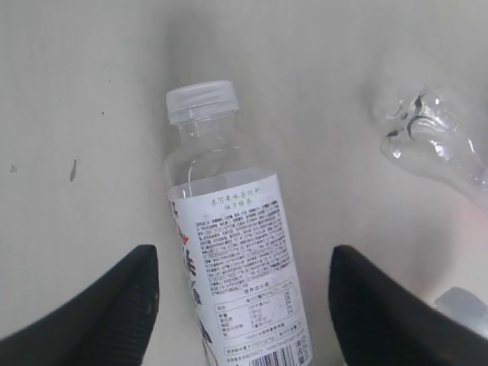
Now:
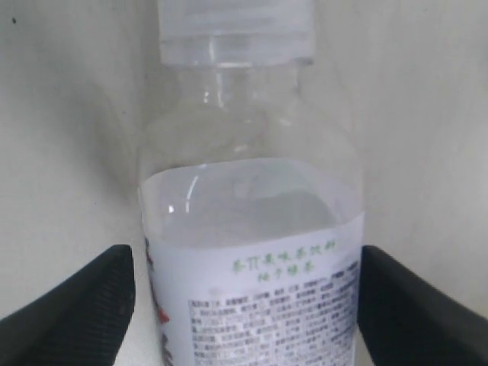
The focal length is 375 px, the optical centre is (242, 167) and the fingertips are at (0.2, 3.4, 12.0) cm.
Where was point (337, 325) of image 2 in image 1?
[272, 234]
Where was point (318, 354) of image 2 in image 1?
[265, 251]
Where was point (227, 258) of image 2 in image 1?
[209, 199]
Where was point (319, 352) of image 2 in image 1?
[266, 250]
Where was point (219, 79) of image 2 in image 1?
[196, 125]
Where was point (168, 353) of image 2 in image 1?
[190, 259]
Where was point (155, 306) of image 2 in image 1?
[180, 237]
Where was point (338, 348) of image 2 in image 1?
[276, 248]
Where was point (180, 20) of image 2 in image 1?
[176, 104]
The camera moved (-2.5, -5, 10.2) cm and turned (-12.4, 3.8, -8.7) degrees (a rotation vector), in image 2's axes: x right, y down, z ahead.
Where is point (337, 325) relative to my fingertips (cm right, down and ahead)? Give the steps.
Match in image 1: (272, 234)
Lens distortion: small
With the camera's turn undone = (272, 234) rotated by (12.4, -3.8, 8.7) degrees = (243, 154)
Disparity in y = 154 - 325 = -171 px
Pixels from centre = 154 - 167 = -13 px
Depth = (focal length · move down - pixels from centre · move ahead) / disparity = (375 · (-5) - (-13) · 10.2) / (-171) = (-1875 - (-132.6)) / (-171) = -1742.4 / (-171) = 10.2 cm
Right of the camera = (x - centre x) · depth / focal length = (337 - 242) · 10.2 / 375 = 2.6 cm
Down from the camera = (y - centre y) · depth / focal length = (325 - 167) · 10.2 / 375 = 4.3 cm
From the fingertips = (right, down, depth) - fingertips = (2.6, 4.3, 10.2) - (0.2, 3.4, 12.0) = (2.4, 0.9, -1.8) cm
Between the fingers? maybe
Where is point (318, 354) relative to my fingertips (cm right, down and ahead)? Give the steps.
Match in image 1: (265, 251)
Lens distortion: small
With the camera's turn undone = (265, 251) rotated by (12.4, -3.8, 8.7) degrees = (233, 169)
Disparity in y = 169 - 354 = -185 px
Pixels from centre = 169 - 167 = 2 px
Depth = (focal length · move down - pixels from centre · move ahead) / disparity = (375 · (-5) - 2 · 10.2) / (-185) = (-1875 - 20.4) / (-185) = -1895.4 / (-185) = 10.2 cm
Right of the camera = (x - centre x) · depth / focal length = (318 - 242) · 10.2 / 375 = 2.1 cm
Down from the camera = (y - centre y) · depth / focal length = (354 - 167) · 10.2 / 375 = 5.1 cm
From the fingertips = (right, down, depth) - fingertips = (2.1, 5.1, 10.2) - (0.2, 3.4, 12.0) = (1.9, 1.7, -1.8) cm
Between the fingers? yes
